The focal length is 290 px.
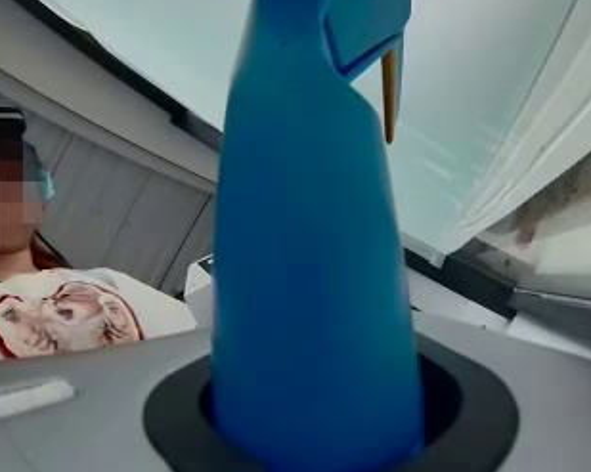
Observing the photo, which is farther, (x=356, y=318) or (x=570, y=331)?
(x=570, y=331)

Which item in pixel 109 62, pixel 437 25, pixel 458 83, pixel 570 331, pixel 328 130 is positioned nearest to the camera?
pixel 328 130

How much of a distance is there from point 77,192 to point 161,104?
880 mm

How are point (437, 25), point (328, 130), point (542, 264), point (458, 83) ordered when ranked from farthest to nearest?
point (542, 264), point (458, 83), point (437, 25), point (328, 130)

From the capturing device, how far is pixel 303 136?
5.8 cm

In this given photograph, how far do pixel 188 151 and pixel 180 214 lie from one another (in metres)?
0.845

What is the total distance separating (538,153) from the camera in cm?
13.6

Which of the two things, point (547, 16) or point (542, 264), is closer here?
point (547, 16)

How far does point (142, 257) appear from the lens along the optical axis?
268.0 cm

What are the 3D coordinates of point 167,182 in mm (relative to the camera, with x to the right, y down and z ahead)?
(-1118, -424, 2442)

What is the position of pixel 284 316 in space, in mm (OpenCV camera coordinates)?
(-3, 17, 61)

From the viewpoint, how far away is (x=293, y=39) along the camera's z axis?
57 millimetres

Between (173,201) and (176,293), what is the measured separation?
87.3 cm

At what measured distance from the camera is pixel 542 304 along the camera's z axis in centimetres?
72.0

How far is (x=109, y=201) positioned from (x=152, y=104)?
2.912ft

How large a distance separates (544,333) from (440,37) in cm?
96.1

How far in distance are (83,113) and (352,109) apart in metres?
1.884

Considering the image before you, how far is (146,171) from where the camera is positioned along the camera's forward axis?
87.15 inches

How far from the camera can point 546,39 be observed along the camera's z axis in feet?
0.234

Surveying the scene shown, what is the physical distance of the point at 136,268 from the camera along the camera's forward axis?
8.840 feet

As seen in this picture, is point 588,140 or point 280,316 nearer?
point 280,316

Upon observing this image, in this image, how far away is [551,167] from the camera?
13.9 cm

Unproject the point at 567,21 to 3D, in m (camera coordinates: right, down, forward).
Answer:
(0.099, -0.073, 0.058)
